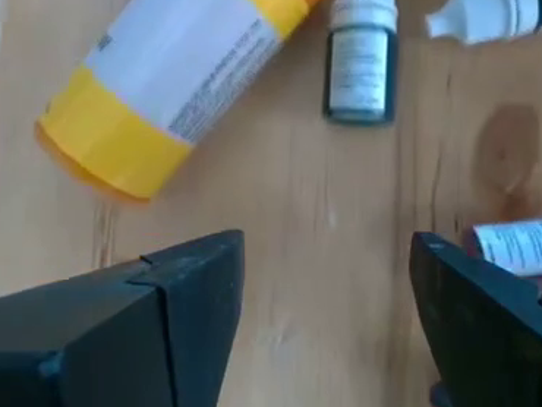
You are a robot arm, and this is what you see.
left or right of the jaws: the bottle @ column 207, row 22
left
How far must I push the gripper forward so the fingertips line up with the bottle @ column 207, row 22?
Looks like 0.7 in.
